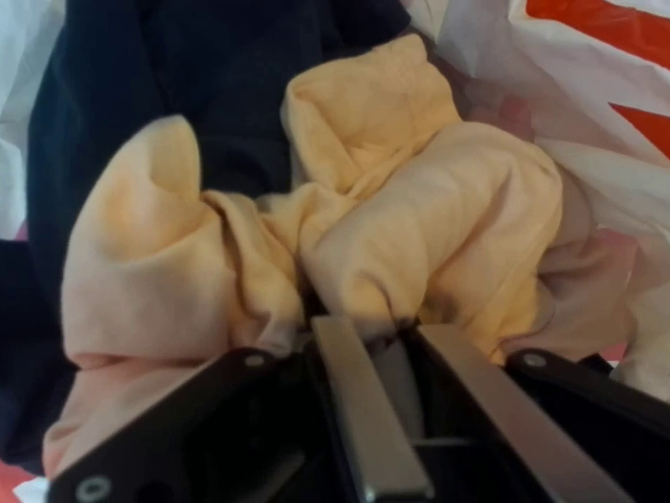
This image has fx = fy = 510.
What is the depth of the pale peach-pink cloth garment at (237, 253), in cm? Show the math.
True span ≈ 14.5 cm
Opposite edges: (62, 299), (557, 171)
Span in pixels = √((557 − 62)² + (299 − 171)²) = 511 px
Depth = focal length × true span ÷ span in pixels = 510 × 14.5 ÷ 511 = 14.5 cm
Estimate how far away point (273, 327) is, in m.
0.129
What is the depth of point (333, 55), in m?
0.186
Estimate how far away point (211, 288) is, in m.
0.128
